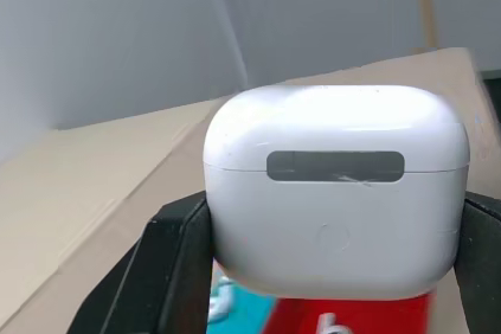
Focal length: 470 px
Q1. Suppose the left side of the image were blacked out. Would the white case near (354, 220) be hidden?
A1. no

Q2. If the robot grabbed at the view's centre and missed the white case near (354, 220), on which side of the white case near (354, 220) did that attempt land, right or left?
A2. left

